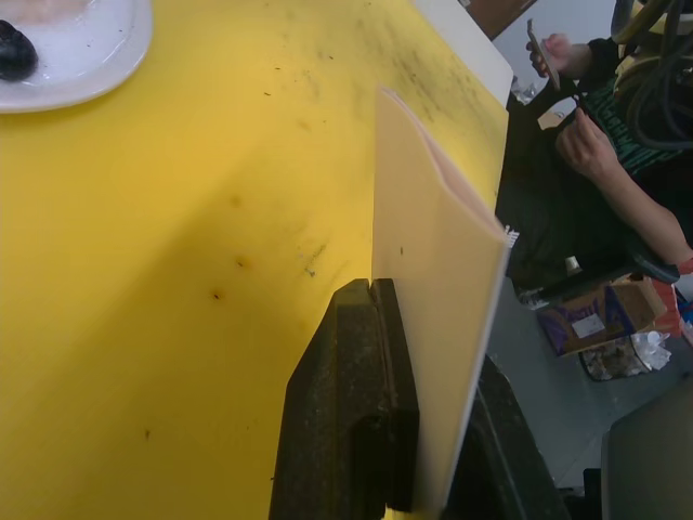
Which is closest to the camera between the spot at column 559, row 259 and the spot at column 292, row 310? the spot at column 292, row 310
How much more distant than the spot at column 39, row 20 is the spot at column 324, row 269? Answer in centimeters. 4.6 cm
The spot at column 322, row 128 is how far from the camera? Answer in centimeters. 19.8 cm
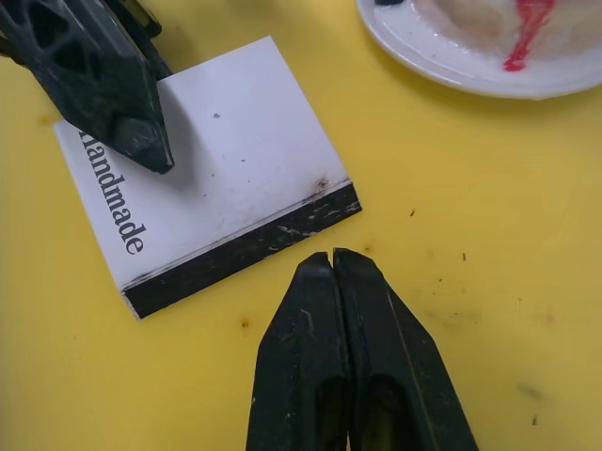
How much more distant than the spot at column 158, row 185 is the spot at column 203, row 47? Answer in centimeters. 4.5 cm
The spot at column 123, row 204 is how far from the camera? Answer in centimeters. 12.1 cm
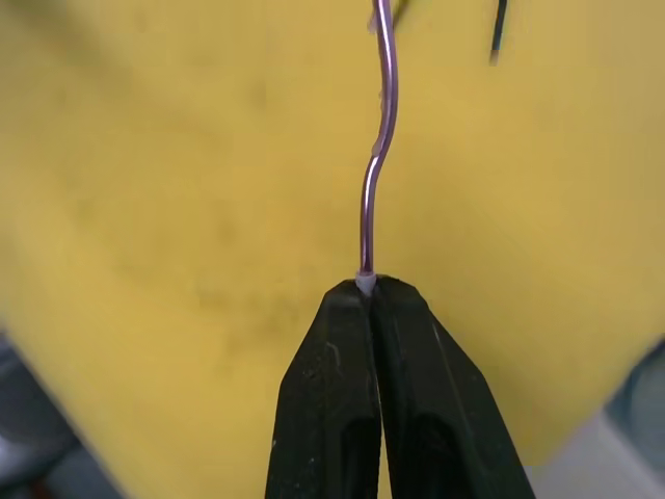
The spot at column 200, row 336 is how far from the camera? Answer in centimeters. 17.2 cm
